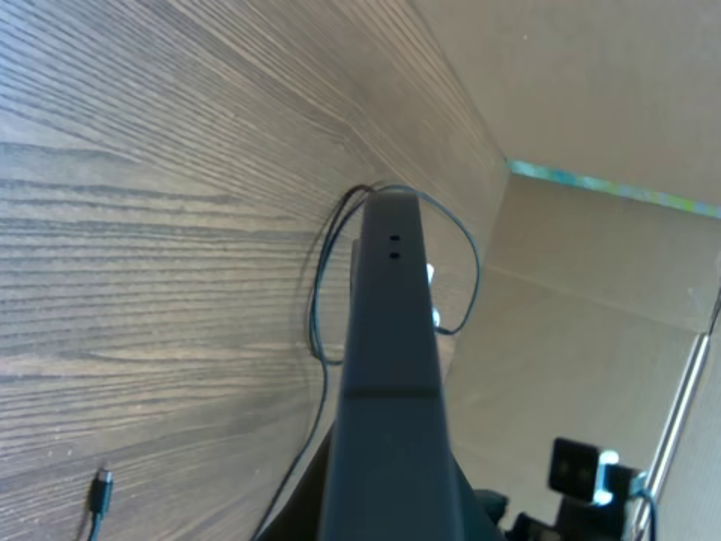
How much farther the spot at 643,275 is than the spot at 268,224 from the camera: 47.6 centimeters.
The distance separating the spot at 98,392 and the spot at 83,340 is roughly 4.2 centimeters.
The spot at 664,253 lies at a distance from the spot at 700,275 of about 7.3 centimeters.
Between the spot at 664,253 and the spot at 83,340, the greater distance from the camera belongs to the spot at 664,253.
The image puts the spot at 700,275 at a depth of 85.2 centimeters.
The image puts the spot at 517,268 at a depth of 100.4 centimeters.
The spot at 517,268 lies at a distance from the spot at 268,224 of about 71.4 centimeters.
The distance from the camera to the spot at 98,392 is 32.4 centimeters.
